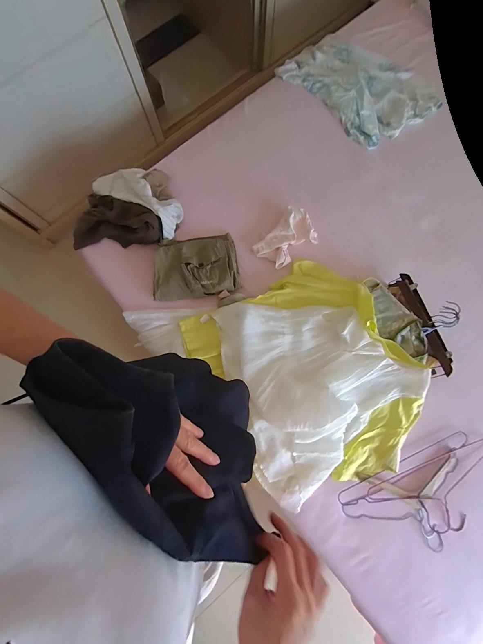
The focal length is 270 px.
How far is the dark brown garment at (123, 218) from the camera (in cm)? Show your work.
Edges: (74, 228), (162, 225)
Actual size ≈ 30.0 cm
Apparent size = √((162 − 74)² + (228 − 225)²) = 88 px
Distance from the camera = focal length × actual size / apparent size = 270 × 30.0 / 88 = 92.0 cm
